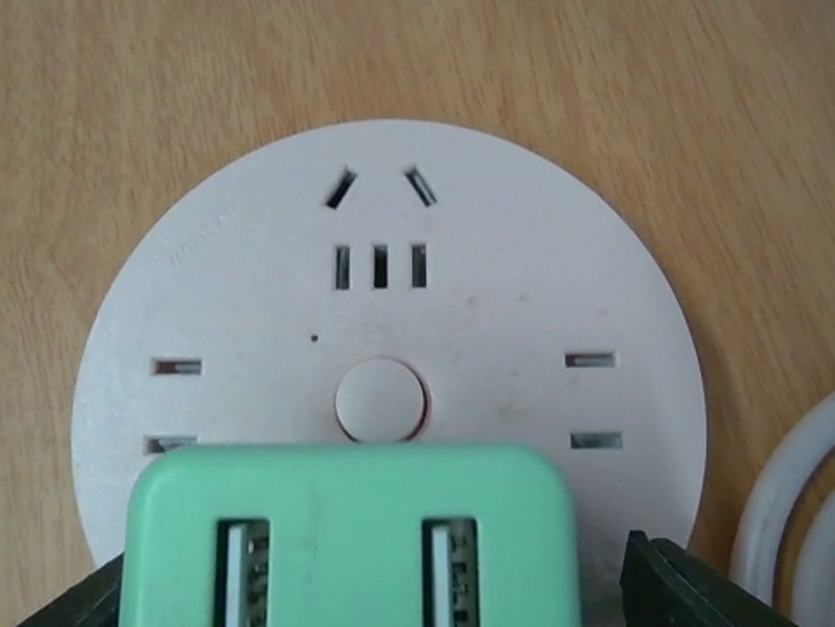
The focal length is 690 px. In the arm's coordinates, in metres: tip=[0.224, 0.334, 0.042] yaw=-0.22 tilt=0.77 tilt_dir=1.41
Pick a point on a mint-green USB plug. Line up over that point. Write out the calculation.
Mint-green USB plug: at (327, 600)
Where the gripper would land: (403, 577)
Gap right in the picture ≈ -0.005 m
Gap up in the picture ≈ -0.001 m
Picture right, in the arm's axes = (cos(yaw), sin(yaw)) = (cos(-0.22), sin(-0.22)) = (0.976, -0.218)
Picture up, in the arm's axes = (-sin(yaw), cos(yaw)) = (0.218, 0.976)
Move = gap right * picture right + gap up * picture up = -0.005 * (0.976, -0.218) + (-0.001) * (0.218, 0.976) = (-0.005, 0.000) m
New position = tip + move = (0.224, 0.334) + (-0.005, 0.000) = (0.219, 0.334) m
Distance to move = sqrt((-0.005)^2 + 0.000^2) = 0.005 m
Lined up to begin with (within 0.02 m)? 0.005 < 0.02, so yes
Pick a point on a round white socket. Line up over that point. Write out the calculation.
Round white socket: at (390, 279)
Where the gripper would land: (403, 577)
Gap right in the picture ≈ -0.003 m
Gap up in the picture ≈ 0.046 m
Picture right, in the arm's axes = (cos(yaw), sin(yaw)) = (cos(-0.22), sin(-0.22)) = (0.976, -0.218)
Picture up, in the arm's axes = (-sin(yaw), cos(yaw)) = (0.218, 0.976)
Move = gap right * picture right + gap up * picture up = -0.003 * (0.976, -0.218) + 0.046 * (0.218, 0.976) = (0.007, 0.046) m
New position = tip + move = (0.224, 0.334) + (0.007, 0.046) = (0.231, 0.380) m
Distance to move = sqrt(0.007^2 + 0.046^2) = 0.047 m
Lined up to begin with (within 0.02 m)? 0.047 >= 0.02, so no
